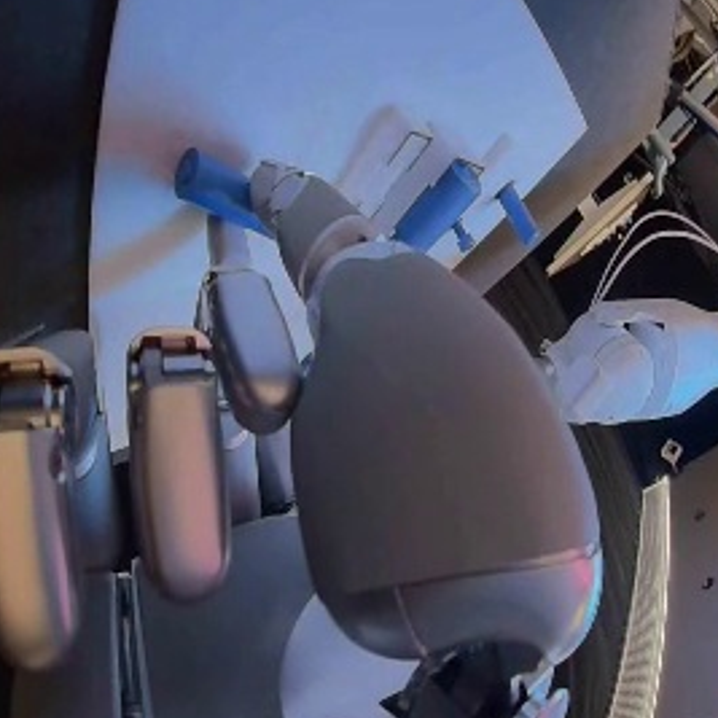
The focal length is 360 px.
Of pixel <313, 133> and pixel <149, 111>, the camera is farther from pixel <313, 133>.
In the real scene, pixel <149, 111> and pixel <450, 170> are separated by 0.136 m, point to point.
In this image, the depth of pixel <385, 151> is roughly 0.148 m.
